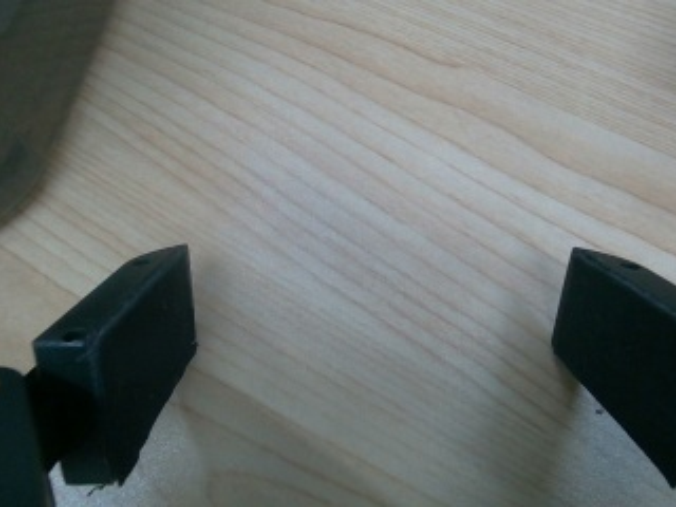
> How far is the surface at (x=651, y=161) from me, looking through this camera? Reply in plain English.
The surface at (x=651, y=161) has a depth from the camera of 0.125 m.
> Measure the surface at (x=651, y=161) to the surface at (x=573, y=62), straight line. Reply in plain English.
In the real scene, the surface at (x=651, y=161) and the surface at (x=573, y=62) are separated by 0.041 m, point to point.
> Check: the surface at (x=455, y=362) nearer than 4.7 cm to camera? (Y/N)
N.
